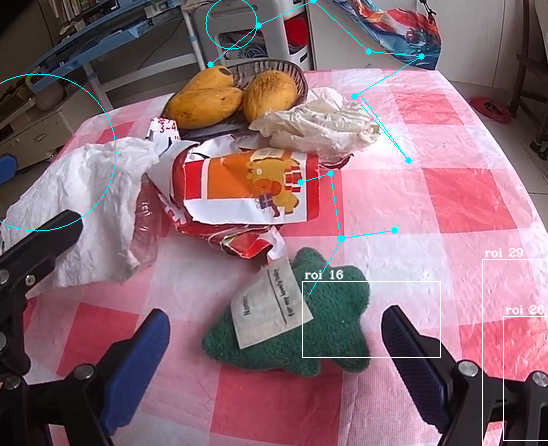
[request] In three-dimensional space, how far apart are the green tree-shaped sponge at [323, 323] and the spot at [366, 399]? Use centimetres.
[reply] Somewhere around 4 centimetres.
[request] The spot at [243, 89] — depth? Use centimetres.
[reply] The depth is 26 centimetres.
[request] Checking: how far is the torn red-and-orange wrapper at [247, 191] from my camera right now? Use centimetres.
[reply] The torn red-and-orange wrapper at [247, 191] sits about 15 centimetres away.
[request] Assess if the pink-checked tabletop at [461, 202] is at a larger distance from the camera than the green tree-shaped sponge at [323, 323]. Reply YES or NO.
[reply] YES
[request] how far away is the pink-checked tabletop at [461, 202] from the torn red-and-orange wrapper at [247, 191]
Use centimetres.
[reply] Best guess: 13 centimetres.
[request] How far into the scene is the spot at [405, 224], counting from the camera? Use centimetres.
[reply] 15 centimetres.
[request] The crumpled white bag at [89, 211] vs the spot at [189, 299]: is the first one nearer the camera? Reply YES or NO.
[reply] YES
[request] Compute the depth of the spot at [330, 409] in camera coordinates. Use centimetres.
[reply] About 10 centimetres from the camera.
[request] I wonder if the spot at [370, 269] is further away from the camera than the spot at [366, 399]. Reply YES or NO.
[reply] YES
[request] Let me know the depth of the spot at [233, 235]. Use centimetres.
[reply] About 14 centimetres from the camera.
